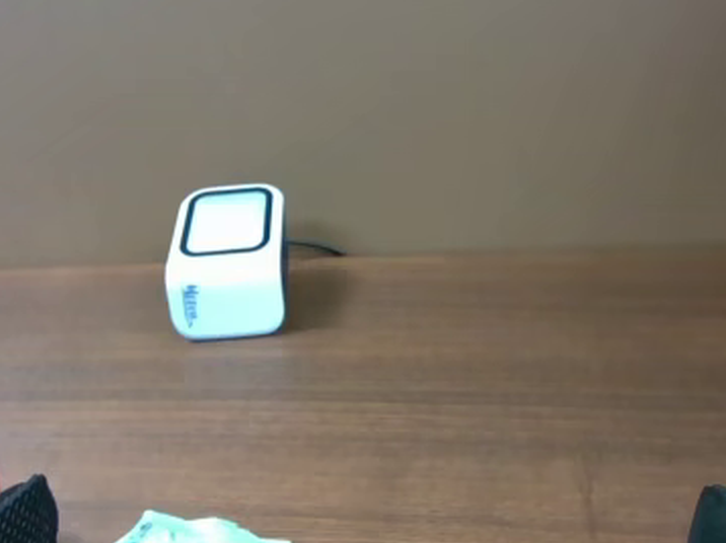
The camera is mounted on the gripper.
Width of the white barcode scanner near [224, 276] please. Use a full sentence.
The width across the white barcode scanner near [224, 276] works out to 9.3 cm.
